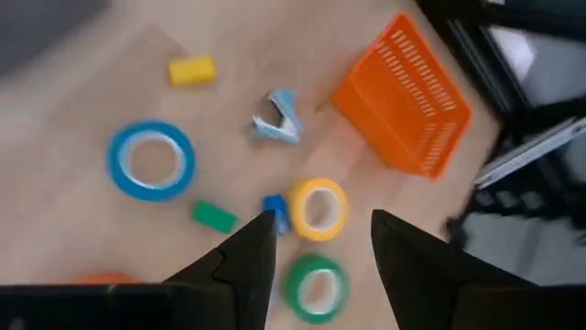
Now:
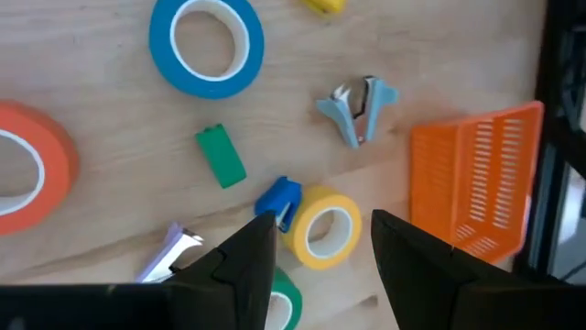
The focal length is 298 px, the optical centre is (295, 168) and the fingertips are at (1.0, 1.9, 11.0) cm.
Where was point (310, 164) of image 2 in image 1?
[278, 173]
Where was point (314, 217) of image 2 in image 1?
[302, 206]
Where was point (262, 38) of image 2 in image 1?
[182, 134]
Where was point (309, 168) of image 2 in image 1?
[279, 176]
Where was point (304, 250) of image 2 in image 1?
[313, 232]
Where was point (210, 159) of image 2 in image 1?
[208, 225]
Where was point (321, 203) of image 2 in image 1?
[301, 193]
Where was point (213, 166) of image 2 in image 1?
[215, 226]
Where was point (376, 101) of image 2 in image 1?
[286, 104]
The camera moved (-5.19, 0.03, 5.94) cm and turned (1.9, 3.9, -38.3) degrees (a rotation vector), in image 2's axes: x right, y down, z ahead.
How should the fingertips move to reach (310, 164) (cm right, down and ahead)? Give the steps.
In image 1: (278, 173)
Lens distortion: small
Corrected for the turn = (278, 173) rotated by (-1.9, -3.9, 38.3) degrees = (256, 164)
Disparity in x = 256 - 310 = -54 px
Pixels from centre = 256 - 295 = -39 px
Depth = (focal length · move right - pixels from centre · move ahead) / disparity = (298 · (-5.19) - (-39) · 5.94) / (-54) = (-1546.62 - (-231.66)) / (-54) = -1314.96 / (-54) = 24.4 cm
Right of the camera = (x - centre x) · depth / focal length = (310 - 295) · 24.4 / 298 = 1.2 cm
Down from the camera = (y - centre y) · depth / focal length = (164 - 168) · 24.4 / 298 = -0.3 cm
From the fingertips = (right, down, depth) - fingertips = (1.2, -0.3, 24.4) - (1.0, 1.9, 11.0) = (0.2, -2.2, 13.4) cm
Between the fingers? no
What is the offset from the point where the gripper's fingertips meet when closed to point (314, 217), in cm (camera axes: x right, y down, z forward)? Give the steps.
In image 1: (302, 206)
Lens distortion: small
Corrected for the turn = (302, 206) rotated by (-1.9, -3.9, 38.3) degrees = (255, 205)
Disparity in x = 255 - 314 = -59 px
Pixels from centre = 255 - 295 = -40 px
Depth = (focal length · move right - pixels from centre · move ahead) / disparity = (298 · (-5.19) - (-40) · 5.94) / (-59) = (-1546.62 - (-237.6)) / (-59) = -1309.02 / (-59) = 22.2 cm
Right of the camera = (x - centre x) · depth / focal length = (314 - 295) · 22.2 / 298 = 1.4 cm
Down from the camera = (y - centre y) · depth / focal length = (217 - 168) · 22.2 / 298 = 3.7 cm
From the fingertips = (right, down, depth) - fingertips = (1.4, 3.7, 22.2) - (1.0, 1.9, 11.0) = (0.4, 1.8, 11.2) cm
Between the fingers? no
